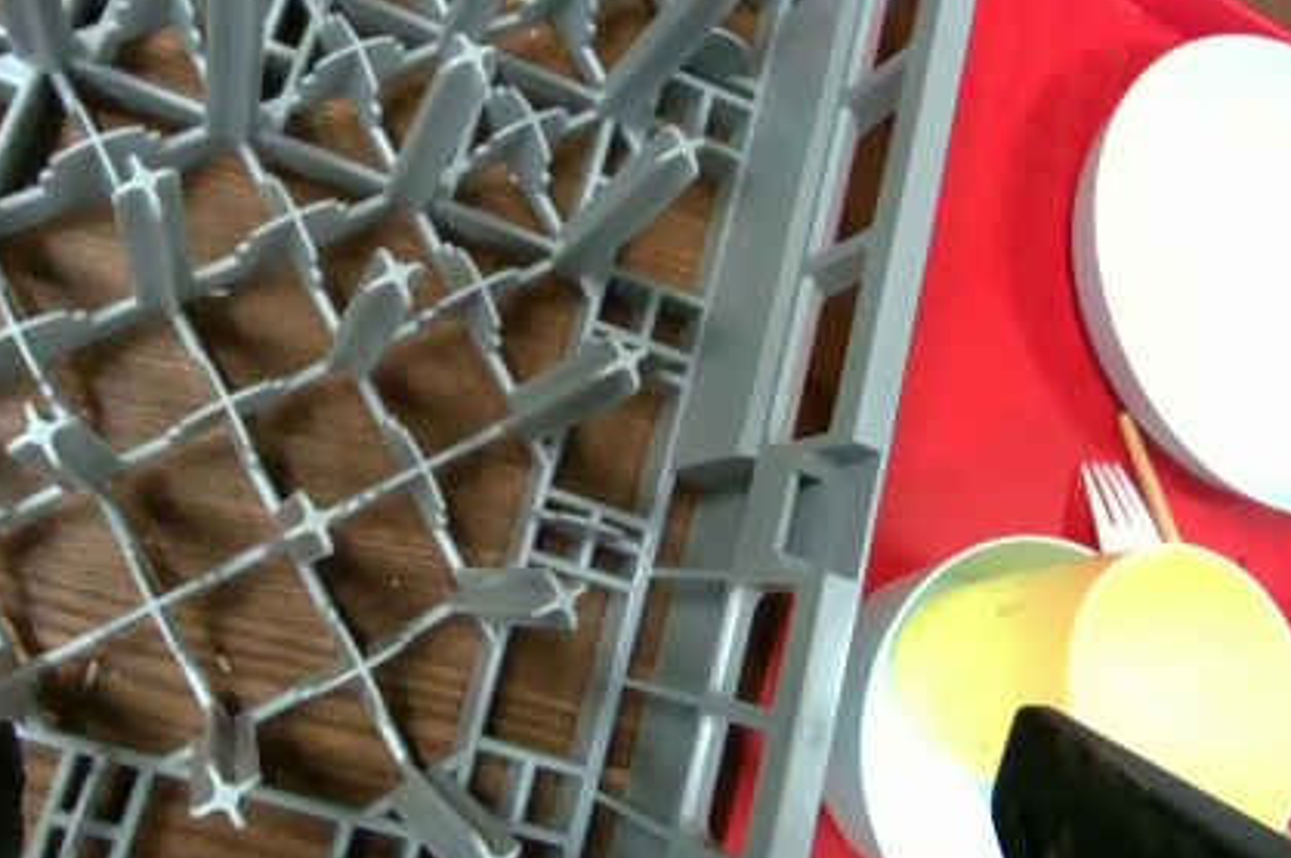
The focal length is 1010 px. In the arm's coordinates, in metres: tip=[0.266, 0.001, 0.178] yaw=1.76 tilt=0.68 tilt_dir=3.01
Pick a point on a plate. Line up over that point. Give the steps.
Plate: pixel (1280, 270)
Going straight down, the gripper lands at: (326, 654)
Gap right in the image ≈ 0.360 m
Gap up in the image ≈ 0.146 m
Image right, in the arm's axes = (cos(yaw), sin(yaw)) = (cos(1.76), sin(1.76)) = (-0.188, 0.982)
Image up, in the arm's axes = (-sin(yaw), cos(yaw)) = (-0.982, -0.188)
Move = gap right * image right + gap up * image up = 0.360 * (-0.188, 0.982) + 0.146 * (-0.982, -0.188) = (-0.211, 0.326) m
New position = tip + move = (0.266, 0.001) + (-0.211, 0.326) = (0.055, 0.327) m
Distance to move = sqrt((-0.211)^2 + 0.326^2) = 0.388 m
Lined up before the move (within 0.02 m)? 0.388 >= 0.02, so no
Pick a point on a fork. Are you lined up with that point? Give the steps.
Fork: pixel (1116, 507)
Going straight down, the gripper lands at: (326, 654)
Gap right in the image ≈ 0.270 m
Gap up in the image ≈ 0.050 m
Image right, in the arm's axes = (cos(yaw), sin(yaw)) = (cos(1.76), sin(1.76)) = (-0.188, 0.982)
Image up, in the arm's axes = (-sin(yaw), cos(yaw)) = (-0.982, -0.188)
Move = gap right * image right + gap up * image up = 0.270 * (-0.188, 0.982) + 0.050 * (-0.982, -0.188) = (-0.100, 0.256) m
New position = tip + move = (0.266, 0.001) + (-0.100, 0.256) = (0.166, 0.257) m
Distance to move = sqrt((-0.100)^2 + 0.256^2) = 0.275 m
Lined up (within 0.02 m)? 0.275 >= 0.02, so no
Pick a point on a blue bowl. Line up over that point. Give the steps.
Blue bowl: pixel (934, 760)
Going straight down, the gripper lands at: (326, 654)
Gap right in the image ≈ 0.169 m
Gap up in the image ≈ -0.028 m
Image right, in the arm's axes = (cos(yaw), sin(yaw)) = (cos(1.76), sin(1.76)) = (-0.188, 0.982)
Image up, in the arm's axes = (-sin(yaw), cos(yaw)) = (-0.982, -0.188)
Move = gap right * image right + gap up * image up = 0.169 * (-0.188, 0.982) + (-0.028) * (-0.982, -0.188) = (-0.004, 0.171) m
New position = tip + move = (0.266, 0.001) + (-0.004, 0.171) = (0.262, 0.172) m
Distance to move = sqrt((-0.004)^2 + 0.171^2) = 0.171 m
Lined up before the move (within 0.02 m)? 0.171 >= 0.02, so no
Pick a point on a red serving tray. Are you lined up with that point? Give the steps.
Red serving tray: pixel (1002, 254)
Going straight down, the gripper lands at: (326, 654)
Gap right in the image ≈ 0.233 m
Gap up in the image ≈ 0.140 m
Image right, in the arm's axes = (cos(yaw), sin(yaw)) = (cos(1.76), sin(1.76)) = (-0.188, 0.982)
Image up, in the arm's axes = (-sin(yaw), cos(yaw)) = (-0.982, -0.188)
Move = gap right * image right + gap up * image up = 0.233 * (-0.188, 0.982) + 0.140 * (-0.982, -0.188) = (-0.181, 0.202) m
New position = tip + move = (0.266, 0.001) + (-0.181, 0.202) = (0.085, 0.203) m
Distance to move = sqrt((-0.181)^2 + 0.202^2) = 0.271 m
Lined up (within 0.02 m)? 0.271 >= 0.02, so no
